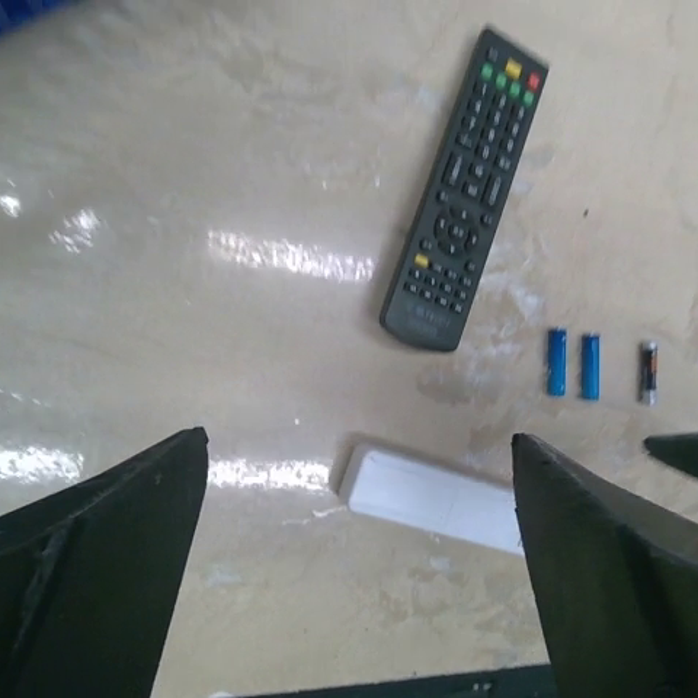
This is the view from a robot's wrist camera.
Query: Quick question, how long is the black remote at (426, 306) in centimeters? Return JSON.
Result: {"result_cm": 18.3}
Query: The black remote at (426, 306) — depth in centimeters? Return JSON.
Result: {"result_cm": 30.5}
